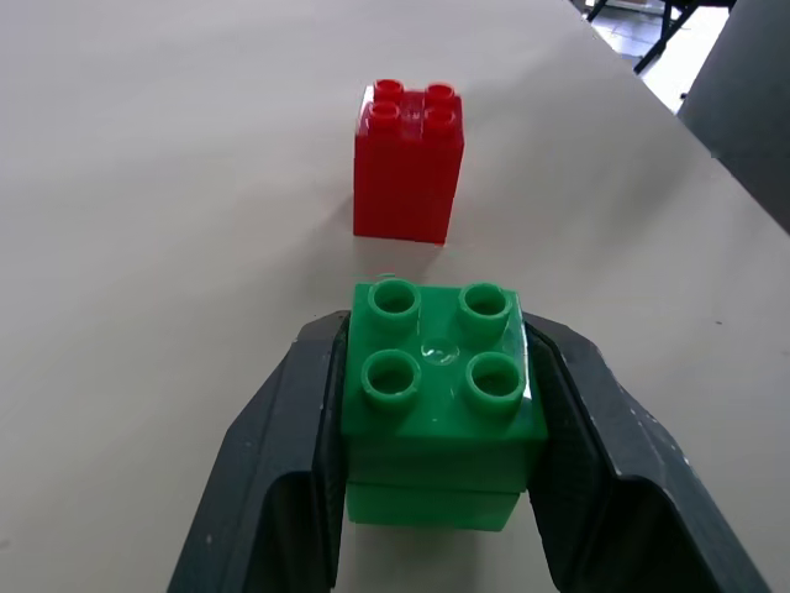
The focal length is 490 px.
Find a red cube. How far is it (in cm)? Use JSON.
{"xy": [407, 157], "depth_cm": 14.7}
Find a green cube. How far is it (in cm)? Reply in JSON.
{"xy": [440, 395], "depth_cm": 7.5}
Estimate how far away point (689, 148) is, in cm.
22.9
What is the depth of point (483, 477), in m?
0.079
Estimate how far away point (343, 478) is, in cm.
7.6
